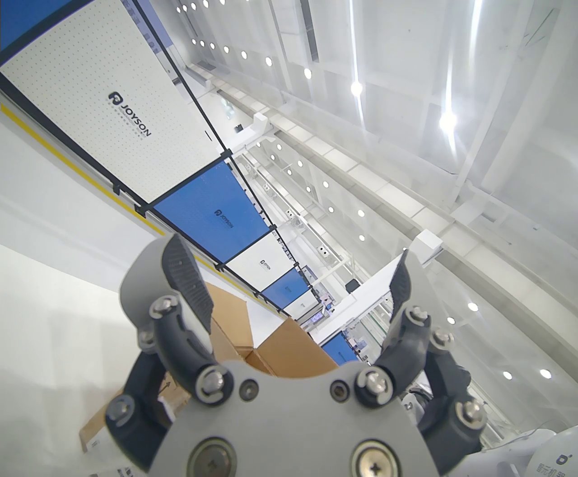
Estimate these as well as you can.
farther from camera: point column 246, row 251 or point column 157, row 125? Farther: point column 246, row 251
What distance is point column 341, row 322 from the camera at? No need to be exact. Approximately 7.2 m.
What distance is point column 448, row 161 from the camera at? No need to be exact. Around 7.0 m.
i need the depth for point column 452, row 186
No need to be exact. Somewhere near 7.4 m.
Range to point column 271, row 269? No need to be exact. Close to 4.2 m.
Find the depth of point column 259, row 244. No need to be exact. 3.5 m, roughly.
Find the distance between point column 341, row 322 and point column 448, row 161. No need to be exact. 6.4 m
